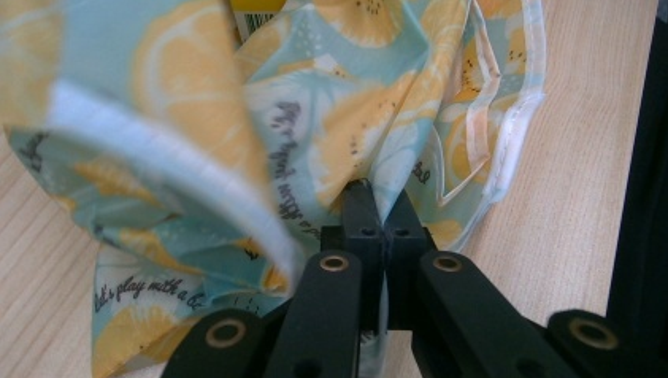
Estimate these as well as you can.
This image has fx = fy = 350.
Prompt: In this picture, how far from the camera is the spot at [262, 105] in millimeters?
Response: 95

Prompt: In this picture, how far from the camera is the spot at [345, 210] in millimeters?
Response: 91

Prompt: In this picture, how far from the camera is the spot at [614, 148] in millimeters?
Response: 159

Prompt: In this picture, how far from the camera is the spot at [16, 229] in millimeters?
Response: 139

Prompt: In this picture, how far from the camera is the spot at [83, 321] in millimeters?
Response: 128

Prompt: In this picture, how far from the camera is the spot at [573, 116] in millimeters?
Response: 164

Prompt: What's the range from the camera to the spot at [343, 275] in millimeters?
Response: 70

